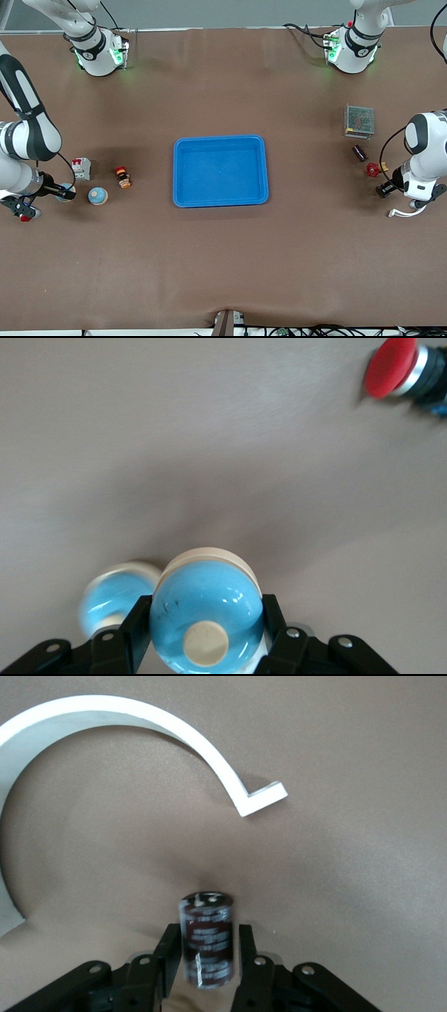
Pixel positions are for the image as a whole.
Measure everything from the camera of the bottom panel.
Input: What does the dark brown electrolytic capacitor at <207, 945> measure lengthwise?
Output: 52 mm
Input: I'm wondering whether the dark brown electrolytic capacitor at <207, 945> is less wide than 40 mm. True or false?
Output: true
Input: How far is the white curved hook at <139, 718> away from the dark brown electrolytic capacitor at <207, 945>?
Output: 119 mm
